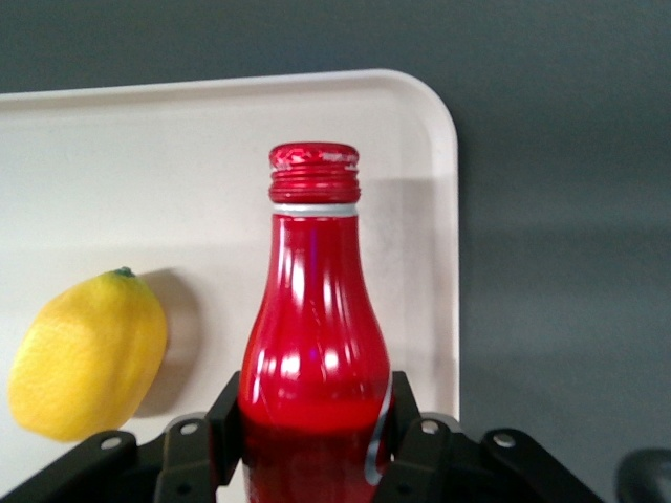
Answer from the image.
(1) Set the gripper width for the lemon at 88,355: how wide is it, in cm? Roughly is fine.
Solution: Width-wise, the lemon at 88,355 comes in at 5 cm.
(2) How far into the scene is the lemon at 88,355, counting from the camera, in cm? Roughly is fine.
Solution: The photo places the lemon at 88,355 at a depth of 16 cm.
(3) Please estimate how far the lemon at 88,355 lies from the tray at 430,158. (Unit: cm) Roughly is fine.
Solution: A string stretched from the lemon at 88,355 to the tray at 430,158 would measure 17 cm.
